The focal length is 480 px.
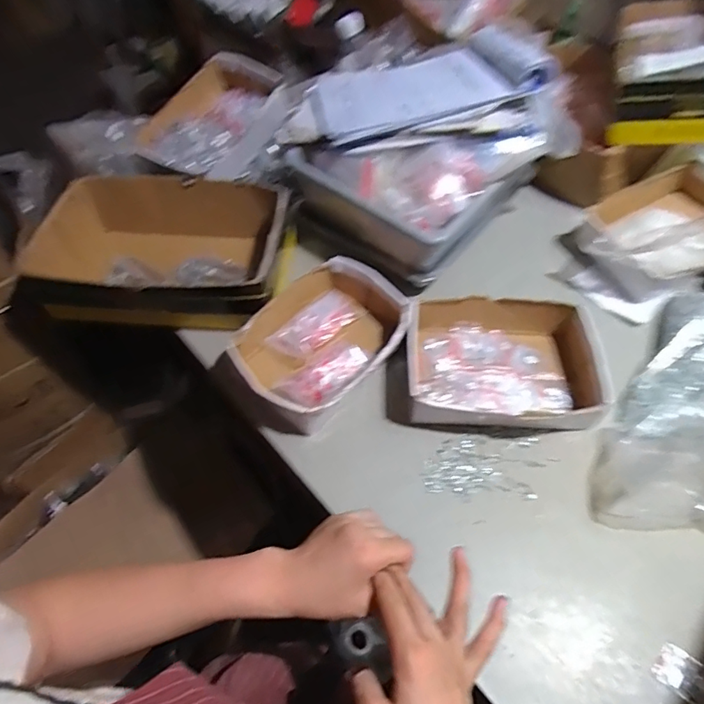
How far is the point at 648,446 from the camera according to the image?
606 mm

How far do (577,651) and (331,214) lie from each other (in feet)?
2.180

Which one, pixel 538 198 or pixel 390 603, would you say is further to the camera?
pixel 538 198

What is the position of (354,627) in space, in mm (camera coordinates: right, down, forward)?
(3, 335, 584)

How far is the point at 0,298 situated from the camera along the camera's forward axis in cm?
75.2

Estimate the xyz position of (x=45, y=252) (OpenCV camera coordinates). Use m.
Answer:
(-0.519, -0.168, 0.814)

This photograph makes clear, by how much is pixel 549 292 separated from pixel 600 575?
409 millimetres

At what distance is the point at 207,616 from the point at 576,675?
1.199 feet

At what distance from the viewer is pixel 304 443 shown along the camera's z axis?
0.620 metres

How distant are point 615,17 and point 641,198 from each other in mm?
407

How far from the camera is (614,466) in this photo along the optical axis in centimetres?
60.4

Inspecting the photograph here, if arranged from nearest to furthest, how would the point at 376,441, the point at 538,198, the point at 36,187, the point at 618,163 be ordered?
the point at 376,441
the point at 618,163
the point at 538,198
the point at 36,187

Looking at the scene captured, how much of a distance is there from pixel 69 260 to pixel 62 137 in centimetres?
20.1

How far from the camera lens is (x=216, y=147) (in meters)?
0.818

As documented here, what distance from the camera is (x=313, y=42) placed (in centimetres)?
126.8

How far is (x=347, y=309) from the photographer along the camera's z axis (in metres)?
0.718

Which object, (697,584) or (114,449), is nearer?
(697,584)

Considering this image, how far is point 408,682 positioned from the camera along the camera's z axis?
342 mm

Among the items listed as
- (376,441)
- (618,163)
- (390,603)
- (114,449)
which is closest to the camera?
(390,603)

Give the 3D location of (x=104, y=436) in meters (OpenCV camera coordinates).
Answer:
(-0.544, 0.185, 1.057)

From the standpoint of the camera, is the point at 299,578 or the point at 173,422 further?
the point at 173,422

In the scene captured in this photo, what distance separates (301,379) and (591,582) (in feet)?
1.346

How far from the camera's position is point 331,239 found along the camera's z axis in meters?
0.825
